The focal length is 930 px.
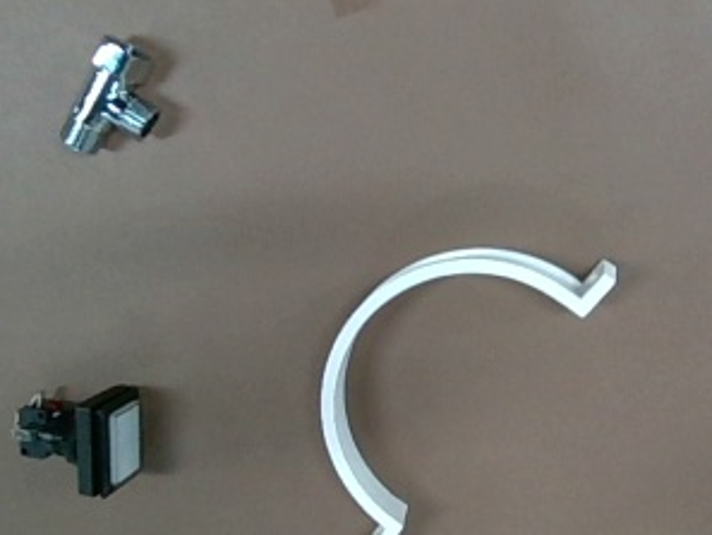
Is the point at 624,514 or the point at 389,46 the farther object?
the point at 624,514

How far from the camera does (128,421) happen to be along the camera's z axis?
0.513 m

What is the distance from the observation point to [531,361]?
47.9 cm

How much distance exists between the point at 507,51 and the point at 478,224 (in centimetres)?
8.7

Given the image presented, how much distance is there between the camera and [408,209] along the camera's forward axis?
0.473 m

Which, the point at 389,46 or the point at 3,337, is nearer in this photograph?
the point at 389,46

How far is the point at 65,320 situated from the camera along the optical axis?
521 mm

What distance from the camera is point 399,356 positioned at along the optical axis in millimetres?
491

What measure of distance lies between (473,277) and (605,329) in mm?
73

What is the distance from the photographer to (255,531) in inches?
20.84

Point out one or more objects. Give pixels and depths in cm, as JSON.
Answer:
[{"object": "curved strip", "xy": [334, 387], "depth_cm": 48.7}, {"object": "small metal fitting", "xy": [106, 97], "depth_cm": 47.7}]

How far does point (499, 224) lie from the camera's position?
46.6 cm

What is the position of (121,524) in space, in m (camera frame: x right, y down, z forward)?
(-0.126, 0.141, 0.543)

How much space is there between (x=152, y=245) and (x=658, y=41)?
0.276 meters

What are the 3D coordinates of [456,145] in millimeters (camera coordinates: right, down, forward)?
(51, -61, 461)

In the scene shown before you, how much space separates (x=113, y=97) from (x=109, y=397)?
0.155m

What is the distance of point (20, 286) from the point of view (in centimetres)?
52.1

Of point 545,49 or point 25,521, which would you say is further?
point 25,521
